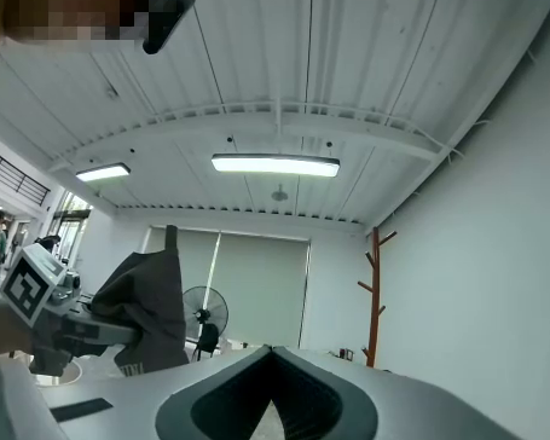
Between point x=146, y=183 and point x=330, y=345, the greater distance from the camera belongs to point x=146, y=183.
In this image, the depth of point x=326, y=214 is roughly 10.1 ft.
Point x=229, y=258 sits 10.5 ft from the camera.
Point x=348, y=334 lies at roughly 7.7 ft from the camera.
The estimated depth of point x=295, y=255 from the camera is 10.3 ft.
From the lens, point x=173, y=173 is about 8.2 ft away.
